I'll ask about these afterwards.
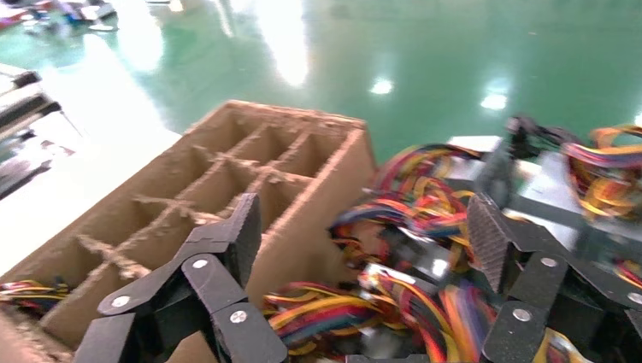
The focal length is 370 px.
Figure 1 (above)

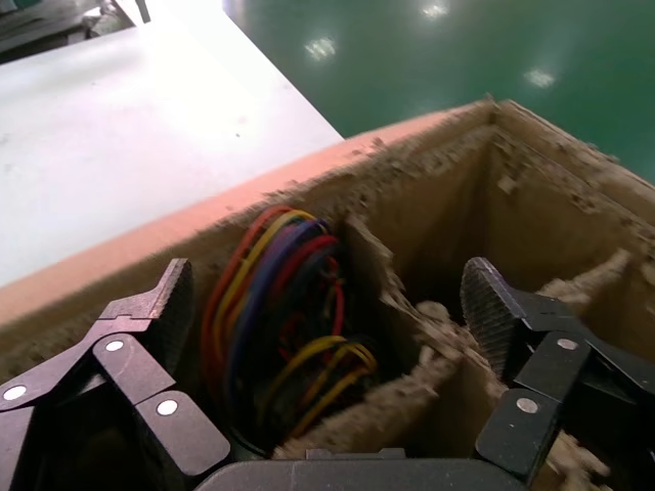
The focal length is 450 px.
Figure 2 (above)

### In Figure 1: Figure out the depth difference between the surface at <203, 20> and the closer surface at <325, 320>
3.732 metres.

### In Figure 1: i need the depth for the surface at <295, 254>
0.411 metres.

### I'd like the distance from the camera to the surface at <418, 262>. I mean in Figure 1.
0.356 metres.

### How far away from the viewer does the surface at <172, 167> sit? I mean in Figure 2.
0.591 metres.

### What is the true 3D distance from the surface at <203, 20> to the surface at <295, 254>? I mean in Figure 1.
4.204 metres.

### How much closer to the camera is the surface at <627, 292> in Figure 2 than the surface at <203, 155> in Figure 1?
0.360 metres.

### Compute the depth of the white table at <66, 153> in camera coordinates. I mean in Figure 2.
0.605 metres.

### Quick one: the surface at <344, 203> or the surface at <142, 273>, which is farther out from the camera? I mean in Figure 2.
The surface at <344, 203>.

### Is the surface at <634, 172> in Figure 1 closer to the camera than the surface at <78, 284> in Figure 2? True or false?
False.

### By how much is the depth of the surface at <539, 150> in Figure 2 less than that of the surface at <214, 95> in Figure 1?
2.512 metres.

